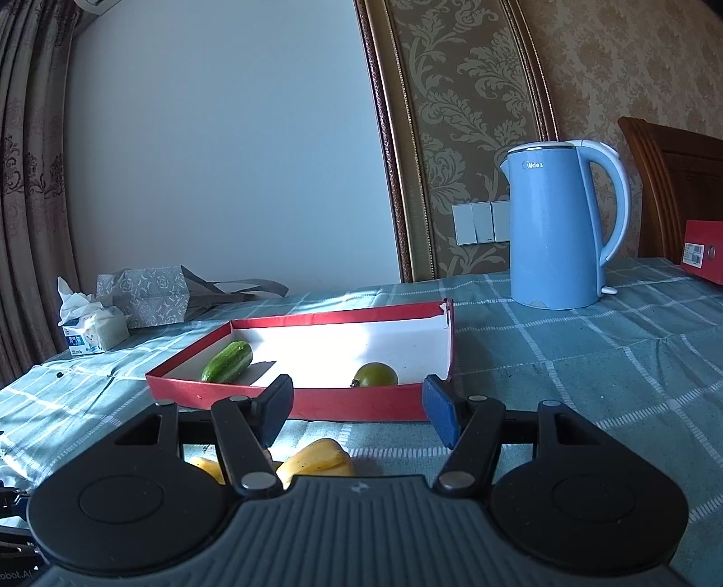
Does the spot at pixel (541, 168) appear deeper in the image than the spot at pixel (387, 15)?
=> No
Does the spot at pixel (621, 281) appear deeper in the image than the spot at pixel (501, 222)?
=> No
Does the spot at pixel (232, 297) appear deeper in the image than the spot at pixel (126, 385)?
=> Yes
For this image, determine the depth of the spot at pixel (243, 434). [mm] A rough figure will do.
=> Its depth is about 73 mm.
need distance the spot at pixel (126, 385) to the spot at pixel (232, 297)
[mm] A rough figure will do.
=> Estimated: 427 mm.
